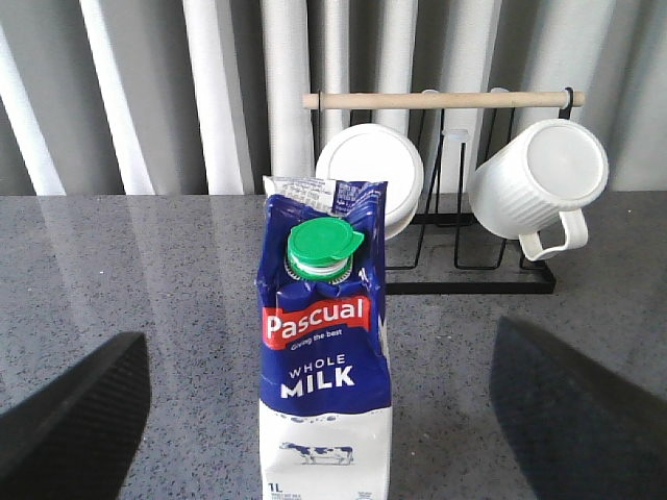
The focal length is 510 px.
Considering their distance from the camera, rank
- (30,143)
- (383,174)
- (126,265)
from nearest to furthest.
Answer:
(383,174), (126,265), (30,143)

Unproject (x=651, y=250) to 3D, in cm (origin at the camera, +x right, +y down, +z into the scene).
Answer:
(34.4, 2.5, 55.8)

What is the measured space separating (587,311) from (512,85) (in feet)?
0.895

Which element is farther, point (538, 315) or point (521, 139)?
point (538, 315)

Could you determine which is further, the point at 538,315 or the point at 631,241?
the point at 631,241

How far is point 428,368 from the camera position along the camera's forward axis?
414 mm

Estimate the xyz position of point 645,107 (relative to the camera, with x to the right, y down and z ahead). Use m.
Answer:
(0.381, -0.146, 0.631)

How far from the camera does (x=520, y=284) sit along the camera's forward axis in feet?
1.613

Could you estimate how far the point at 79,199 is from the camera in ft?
2.119

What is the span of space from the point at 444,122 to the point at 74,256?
0.419 m

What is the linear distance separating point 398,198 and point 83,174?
45.5cm

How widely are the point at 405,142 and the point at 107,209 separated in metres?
0.404

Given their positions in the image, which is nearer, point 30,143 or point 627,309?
point 627,309

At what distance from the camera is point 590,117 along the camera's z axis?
622 millimetres

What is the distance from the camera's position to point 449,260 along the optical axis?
0.530m

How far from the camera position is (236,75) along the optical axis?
0.560m

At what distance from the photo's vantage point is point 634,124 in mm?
643

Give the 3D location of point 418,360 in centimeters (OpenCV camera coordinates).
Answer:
(6.9, 11.0, 42.0)

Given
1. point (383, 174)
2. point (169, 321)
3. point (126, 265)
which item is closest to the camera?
point (383, 174)

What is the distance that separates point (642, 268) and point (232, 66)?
0.479 m

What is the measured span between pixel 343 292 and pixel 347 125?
36.1 centimetres

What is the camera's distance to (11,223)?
60.0cm

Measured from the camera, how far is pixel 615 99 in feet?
2.048
